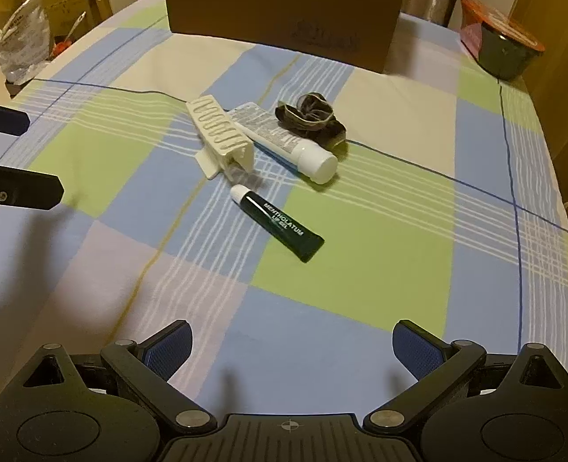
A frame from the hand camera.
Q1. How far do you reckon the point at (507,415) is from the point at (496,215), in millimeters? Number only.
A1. 288

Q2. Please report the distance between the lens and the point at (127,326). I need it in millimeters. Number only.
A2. 210

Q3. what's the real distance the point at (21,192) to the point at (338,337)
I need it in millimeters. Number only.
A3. 211

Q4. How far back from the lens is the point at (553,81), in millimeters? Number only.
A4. 515

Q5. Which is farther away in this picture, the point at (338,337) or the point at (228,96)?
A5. point at (228,96)

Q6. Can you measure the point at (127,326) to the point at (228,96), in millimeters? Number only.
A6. 265

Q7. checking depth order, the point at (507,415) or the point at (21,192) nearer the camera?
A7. point at (507,415)

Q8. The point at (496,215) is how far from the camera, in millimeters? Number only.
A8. 278

